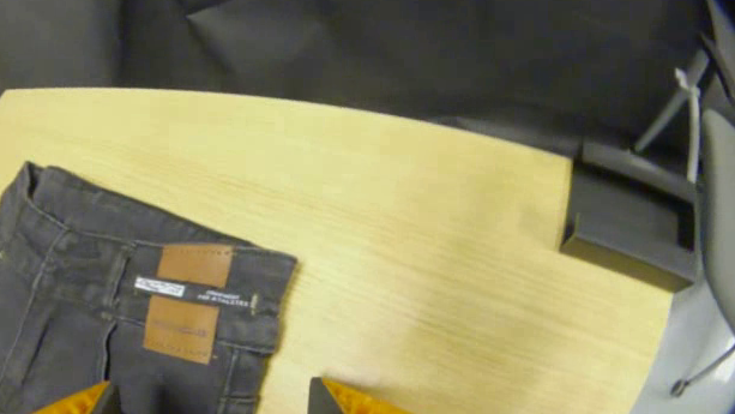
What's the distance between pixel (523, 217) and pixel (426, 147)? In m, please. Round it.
Approx. 0.06 metres.
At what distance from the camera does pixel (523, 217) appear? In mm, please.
Approx. 176 millimetres.
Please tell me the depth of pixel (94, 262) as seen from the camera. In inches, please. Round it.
Approx. 7 inches.
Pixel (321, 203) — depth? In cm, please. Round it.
Approx. 19 centimetres.
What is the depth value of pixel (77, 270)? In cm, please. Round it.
Approx. 17 centimetres.
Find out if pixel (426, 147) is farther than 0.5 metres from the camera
No.
